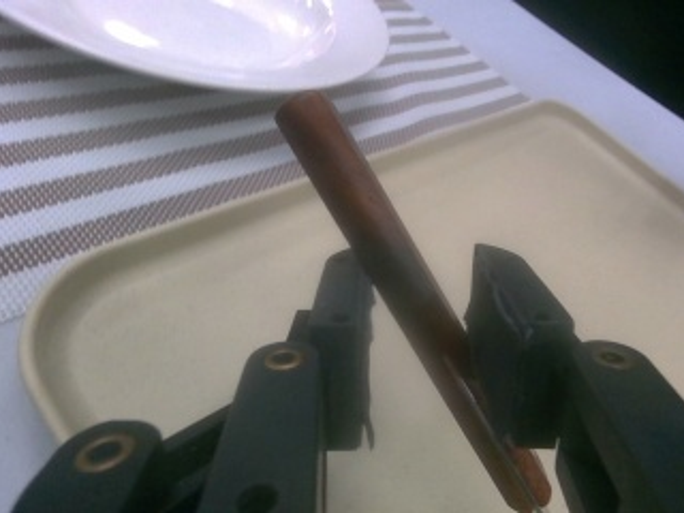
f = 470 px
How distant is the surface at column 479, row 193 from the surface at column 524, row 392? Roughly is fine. Approx. 19 centimetres.
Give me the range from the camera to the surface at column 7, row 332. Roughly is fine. Approx. 14 centimetres.
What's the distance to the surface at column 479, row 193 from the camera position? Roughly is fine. Approx. 25 centimetres.
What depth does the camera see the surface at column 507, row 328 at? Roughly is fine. Approx. 8 centimetres.
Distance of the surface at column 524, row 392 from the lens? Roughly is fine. Approx. 7 centimetres.
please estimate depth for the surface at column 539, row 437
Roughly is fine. Approx. 8 centimetres.
